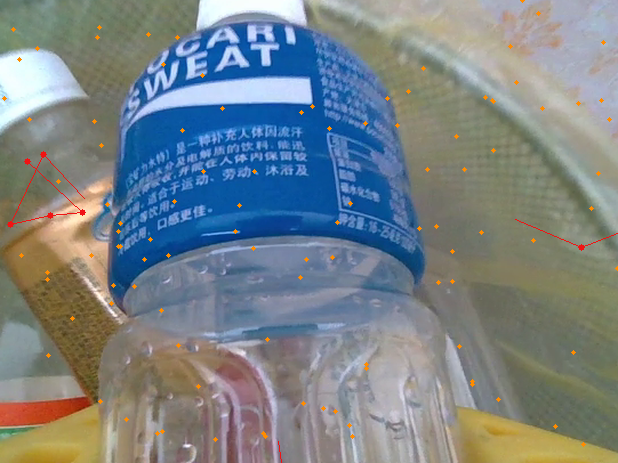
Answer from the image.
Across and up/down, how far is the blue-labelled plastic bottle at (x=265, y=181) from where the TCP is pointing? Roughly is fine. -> left: 0.01 metres, up: 0.05 metres
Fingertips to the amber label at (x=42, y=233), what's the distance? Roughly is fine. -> 0.09 metres
